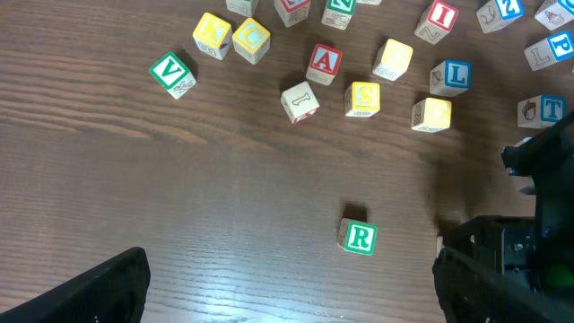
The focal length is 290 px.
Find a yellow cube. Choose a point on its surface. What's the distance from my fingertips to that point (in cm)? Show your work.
Where the fingertips would meet: at (286, 264), depth ≈ 9.5 cm
Yellow cube: at (363, 92), depth ≈ 30.7 cm
Ahead = object depth − fingertip depth = 30.7 − 9.5 = 21.2 cm
Right of the fingertips ≈ 7.9 cm
Down from the fingertips ≈ -10.6 cm
Distance = √(ahead² + right² + down²) = √(21.2² + 7.9² + (-10.6)²) = 25.0 cm
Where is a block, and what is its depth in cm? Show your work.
Pixel: (212, 32)
Edge pixels: (205, 52), (221, 19)
Size in pixels = √((221 − 205)² + (52 − 19)²) = 37 px
True size ≈ 3.8 cm
Depth = focal length × true size / size in pixels = 290 × 3.8 / 37 = 29.8 cm
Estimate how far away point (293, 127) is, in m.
0.329
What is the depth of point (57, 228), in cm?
29.9
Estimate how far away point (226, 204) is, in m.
0.315
